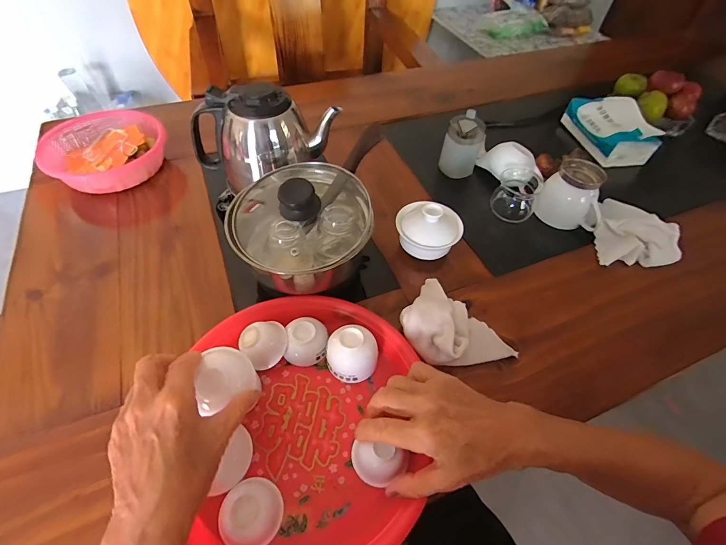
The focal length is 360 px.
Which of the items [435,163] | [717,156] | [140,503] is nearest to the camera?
[140,503]

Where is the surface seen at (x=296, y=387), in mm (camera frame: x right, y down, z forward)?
(-70, 120, 376)

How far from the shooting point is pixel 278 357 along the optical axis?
38.1 cm

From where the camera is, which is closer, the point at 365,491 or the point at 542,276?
the point at 365,491

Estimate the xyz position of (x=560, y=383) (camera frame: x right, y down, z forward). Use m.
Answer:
(0.217, 0.122, 0.396)

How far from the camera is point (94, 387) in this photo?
0.367 metres

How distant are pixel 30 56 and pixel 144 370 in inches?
71.40

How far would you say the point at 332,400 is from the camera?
1.206 ft

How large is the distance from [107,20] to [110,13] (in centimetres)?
2.9

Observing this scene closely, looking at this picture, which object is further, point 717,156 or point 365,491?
point 717,156

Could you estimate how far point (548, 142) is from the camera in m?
0.750

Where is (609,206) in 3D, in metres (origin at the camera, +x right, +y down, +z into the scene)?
(0.384, -0.103, 0.562)

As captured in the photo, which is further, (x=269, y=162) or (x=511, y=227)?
(x=511, y=227)

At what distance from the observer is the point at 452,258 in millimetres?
488

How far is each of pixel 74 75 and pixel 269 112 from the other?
4.196 ft

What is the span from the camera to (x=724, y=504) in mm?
277

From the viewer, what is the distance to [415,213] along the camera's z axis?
47.8 cm

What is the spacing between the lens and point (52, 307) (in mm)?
419

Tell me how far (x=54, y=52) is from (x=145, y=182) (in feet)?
4.607

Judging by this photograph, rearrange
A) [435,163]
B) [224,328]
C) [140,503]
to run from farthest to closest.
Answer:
[435,163] → [224,328] → [140,503]

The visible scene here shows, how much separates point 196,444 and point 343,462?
143mm

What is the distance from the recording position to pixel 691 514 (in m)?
0.284

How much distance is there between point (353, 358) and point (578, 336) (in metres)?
0.287
